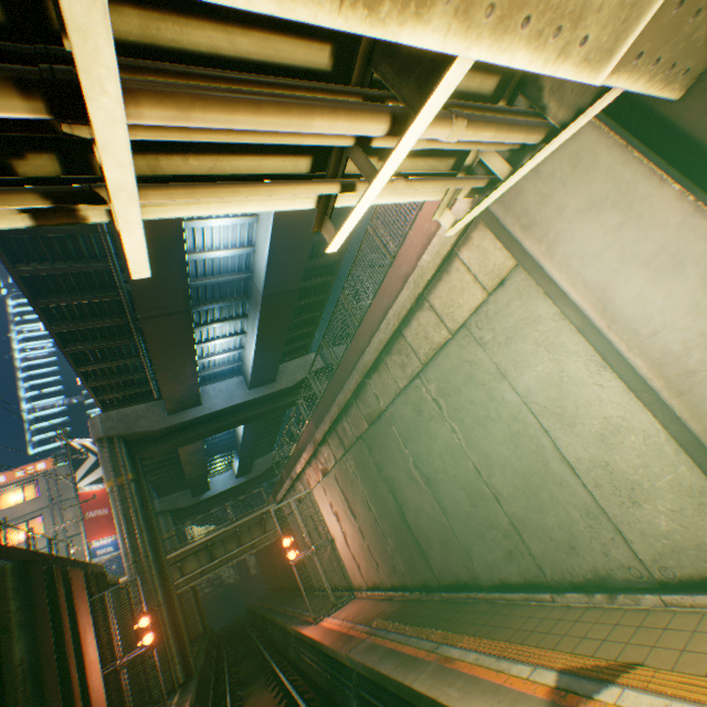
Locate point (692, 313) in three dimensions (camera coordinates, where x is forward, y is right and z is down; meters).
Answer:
(3.22, 3.08, -0.37)

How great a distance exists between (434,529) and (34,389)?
72.7 meters

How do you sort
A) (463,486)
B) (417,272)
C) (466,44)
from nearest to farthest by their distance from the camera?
(466,44)
(417,272)
(463,486)

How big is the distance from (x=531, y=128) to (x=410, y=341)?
5011 mm

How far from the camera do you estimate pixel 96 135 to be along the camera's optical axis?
166 centimetres

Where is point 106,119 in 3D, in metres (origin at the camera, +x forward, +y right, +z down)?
(1.61, -1.12, -1.06)

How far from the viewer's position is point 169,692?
1711cm

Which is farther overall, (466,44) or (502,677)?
(502,677)

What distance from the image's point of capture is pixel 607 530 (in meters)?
5.30

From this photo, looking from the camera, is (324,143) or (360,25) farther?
(324,143)

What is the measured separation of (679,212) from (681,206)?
54 mm

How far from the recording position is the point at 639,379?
4.16 meters

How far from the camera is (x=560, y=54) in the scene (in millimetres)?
2113

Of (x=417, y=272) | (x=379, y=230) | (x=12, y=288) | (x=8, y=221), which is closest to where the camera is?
(x=8, y=221)

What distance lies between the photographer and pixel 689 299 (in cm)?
321

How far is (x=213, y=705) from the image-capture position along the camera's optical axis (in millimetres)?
17062

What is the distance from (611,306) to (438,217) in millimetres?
2364

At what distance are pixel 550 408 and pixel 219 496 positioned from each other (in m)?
49.0

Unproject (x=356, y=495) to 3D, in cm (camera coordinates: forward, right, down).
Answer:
(1302, 10, 523)

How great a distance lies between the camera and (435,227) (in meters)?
6.77

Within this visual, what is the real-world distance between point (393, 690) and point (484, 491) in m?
4.40

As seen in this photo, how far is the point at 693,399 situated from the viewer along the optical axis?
3.38 meters

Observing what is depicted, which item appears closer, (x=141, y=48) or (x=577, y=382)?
(x=141, y=48)
